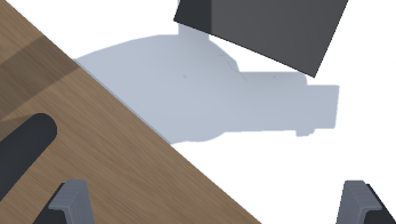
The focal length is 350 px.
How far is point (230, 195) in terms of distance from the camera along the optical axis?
0.727 feet

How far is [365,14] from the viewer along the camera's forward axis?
191 millimetres

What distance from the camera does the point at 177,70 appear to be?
19.8cm

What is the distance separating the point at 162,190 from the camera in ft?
3.16

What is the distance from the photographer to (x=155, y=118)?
205mm

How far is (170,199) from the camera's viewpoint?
3.187 feet
